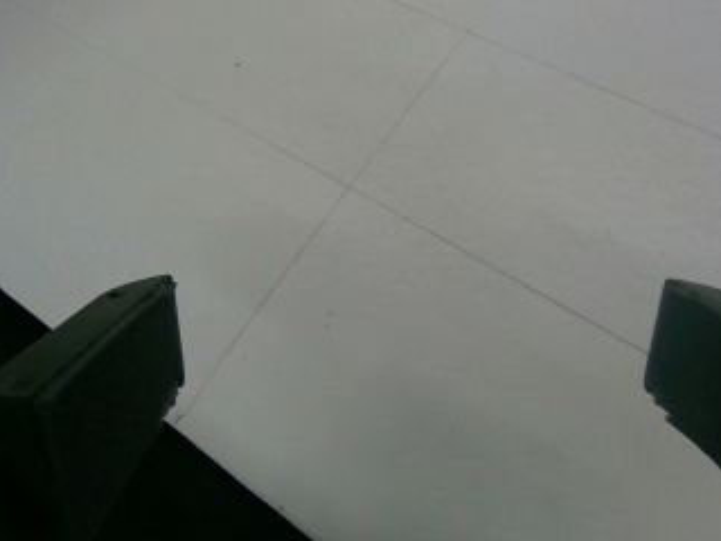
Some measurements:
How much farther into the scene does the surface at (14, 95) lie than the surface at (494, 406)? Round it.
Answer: Around 7 cm.
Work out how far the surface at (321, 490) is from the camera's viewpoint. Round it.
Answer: Around 16 cm.
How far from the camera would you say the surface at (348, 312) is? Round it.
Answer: Around 18 cm.
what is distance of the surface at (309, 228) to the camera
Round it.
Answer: Around 19 cm.
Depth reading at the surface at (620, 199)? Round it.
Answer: Around 19 cm.
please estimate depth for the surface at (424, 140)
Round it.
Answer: Around 20 cm.
